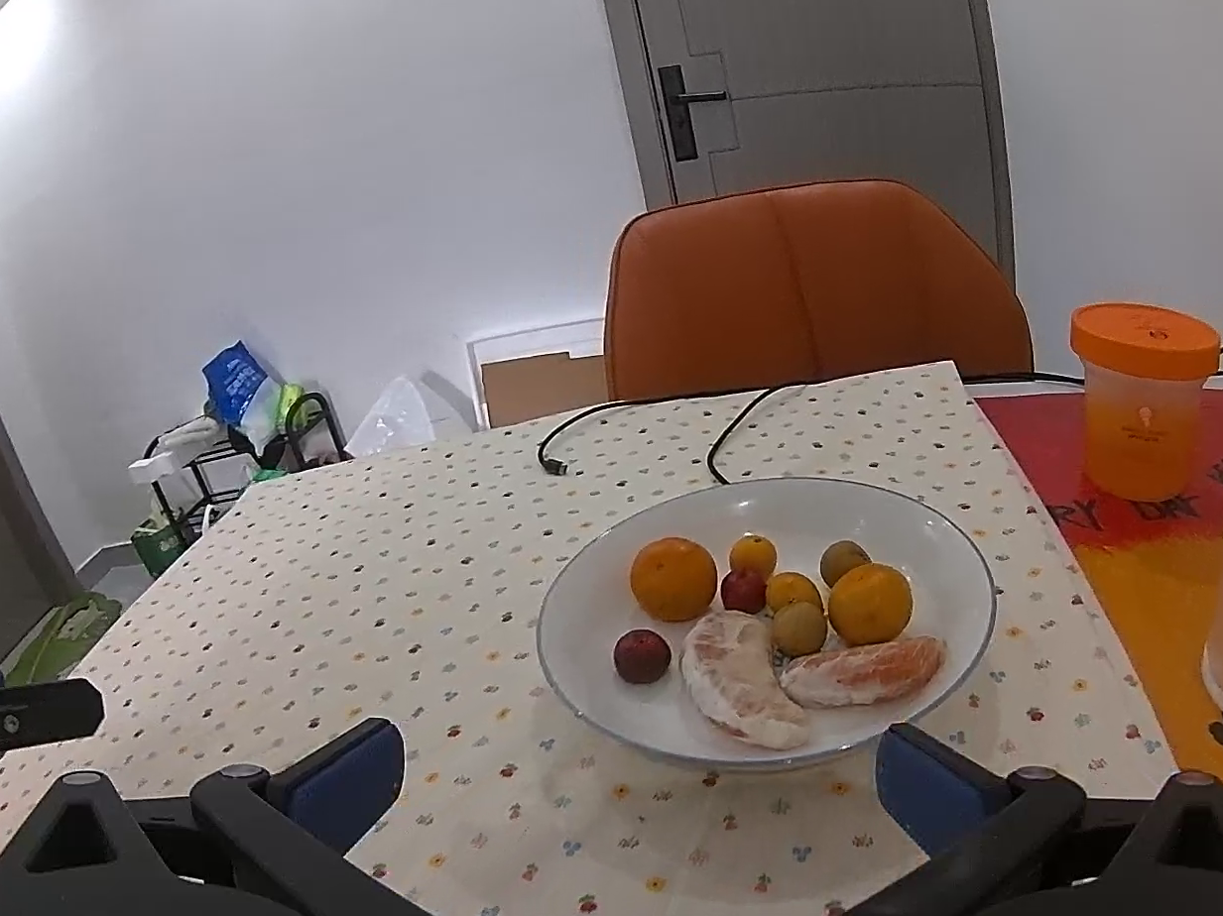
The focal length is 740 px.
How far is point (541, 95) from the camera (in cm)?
152.2
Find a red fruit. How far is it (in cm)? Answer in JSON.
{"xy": [744, 590], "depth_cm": 36.0}
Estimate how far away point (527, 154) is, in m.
1.605
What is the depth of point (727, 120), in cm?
150.5
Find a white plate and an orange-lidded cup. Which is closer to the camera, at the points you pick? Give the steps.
White plate: at (804, 515), depth ≈ 39.8 cm
Orange-lidded cup: at (1147, 358), depth ≈ 33.9 cm
Depths: 33.9 < 39.8
Answer: orange-lidded cup
